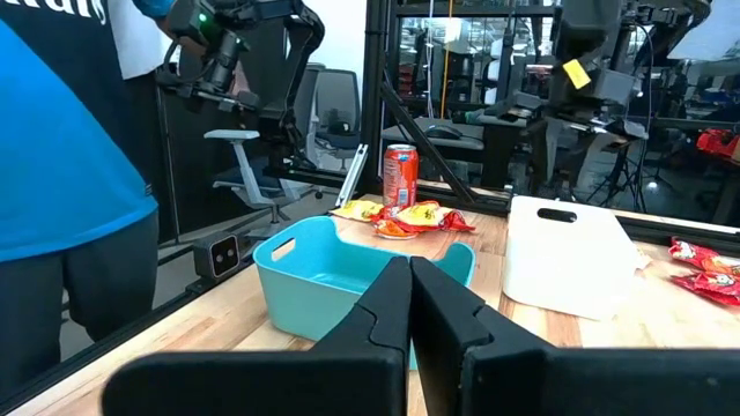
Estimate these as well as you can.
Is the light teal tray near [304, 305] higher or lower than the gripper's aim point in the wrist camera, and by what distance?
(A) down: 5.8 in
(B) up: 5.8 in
(A)
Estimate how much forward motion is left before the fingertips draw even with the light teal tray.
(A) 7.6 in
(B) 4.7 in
(A)
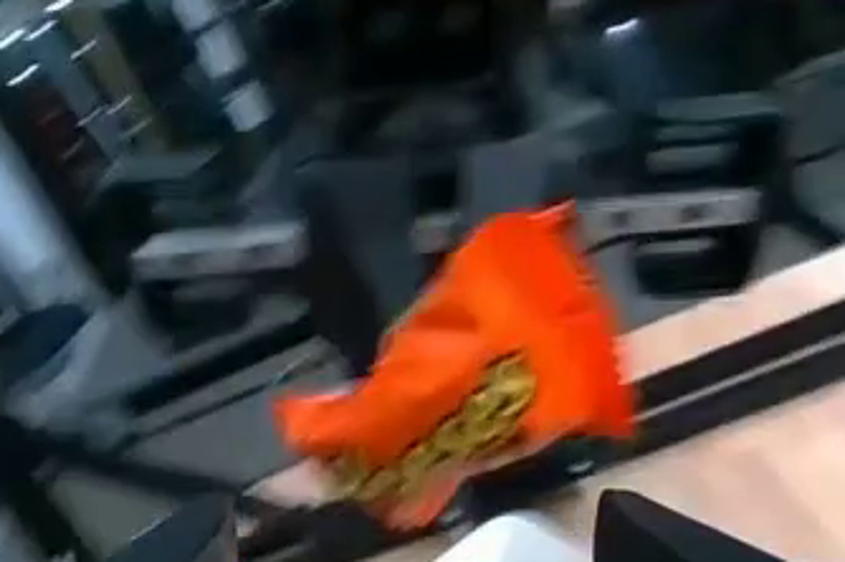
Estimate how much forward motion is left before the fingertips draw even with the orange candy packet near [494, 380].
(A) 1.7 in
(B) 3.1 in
(A)
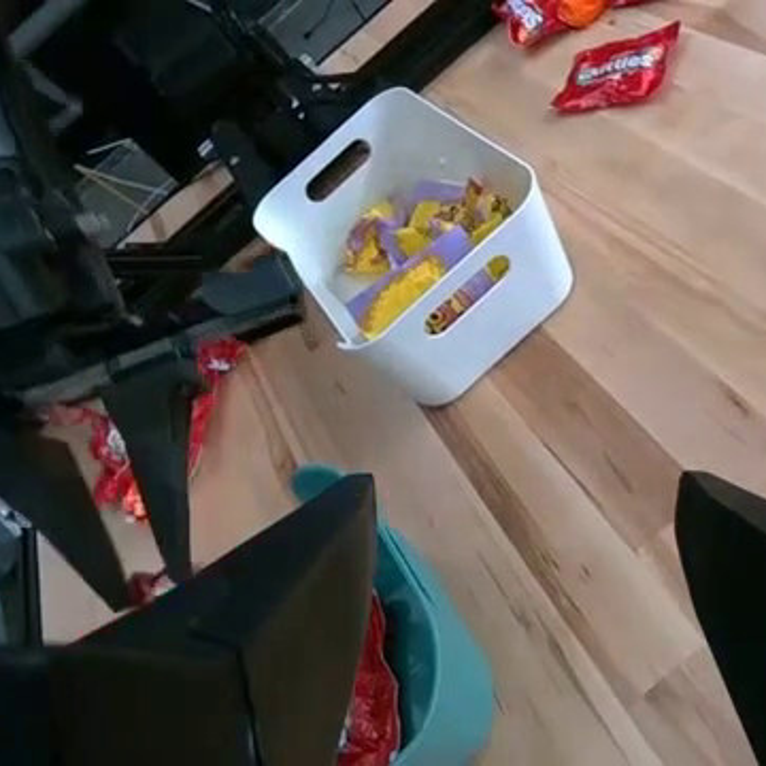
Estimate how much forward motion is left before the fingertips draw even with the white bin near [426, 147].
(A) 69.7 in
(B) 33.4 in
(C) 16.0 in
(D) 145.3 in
(C)
